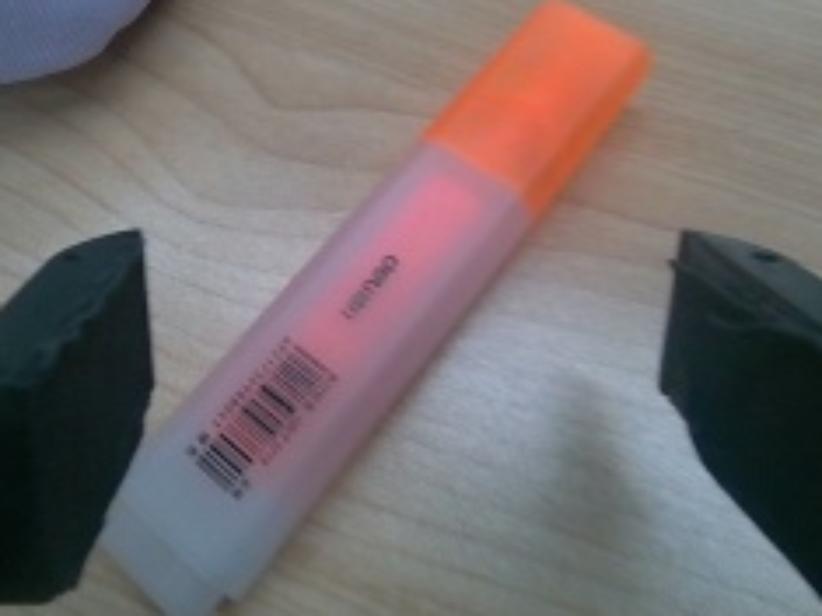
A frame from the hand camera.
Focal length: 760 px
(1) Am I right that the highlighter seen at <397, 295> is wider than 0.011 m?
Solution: yes
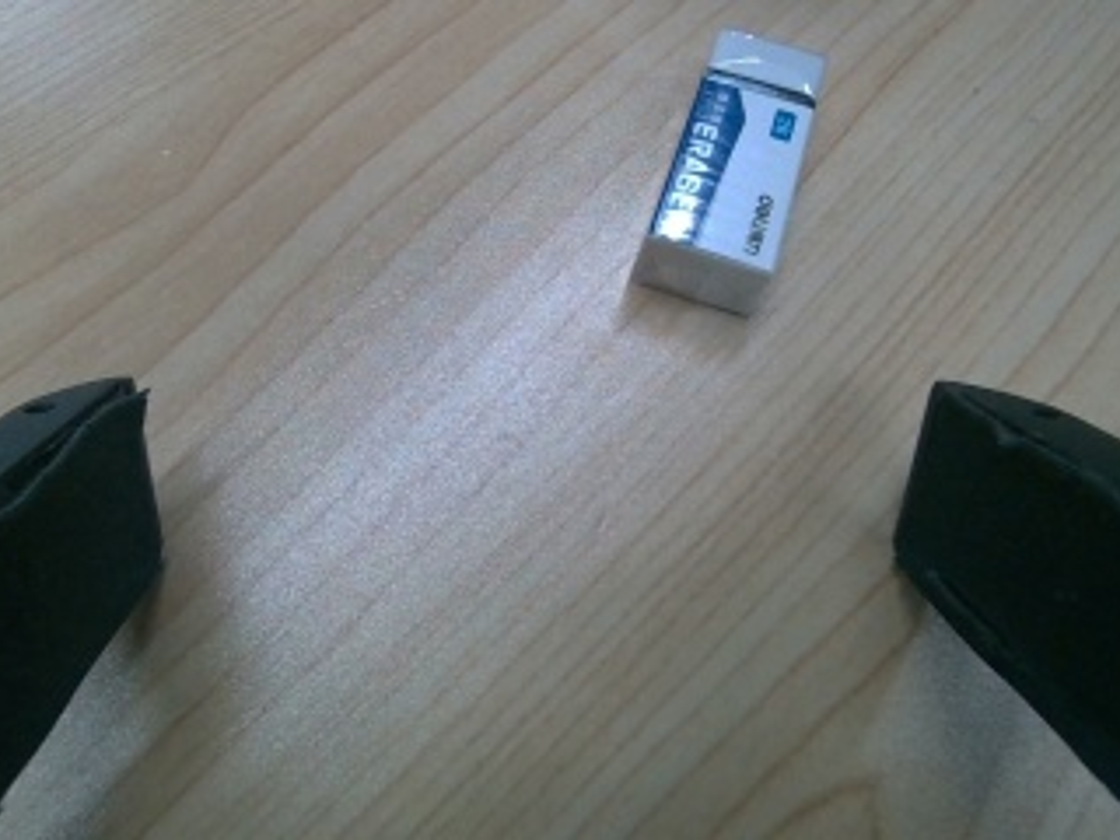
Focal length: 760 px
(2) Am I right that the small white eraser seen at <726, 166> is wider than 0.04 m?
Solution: no
